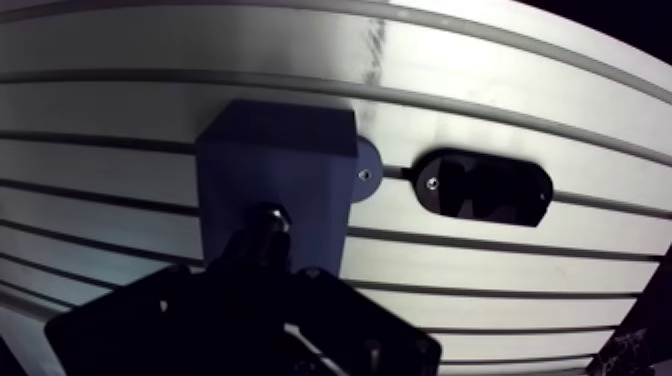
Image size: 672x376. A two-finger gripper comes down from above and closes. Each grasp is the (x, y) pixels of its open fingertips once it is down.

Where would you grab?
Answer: [[503, 231], [516, 136]]

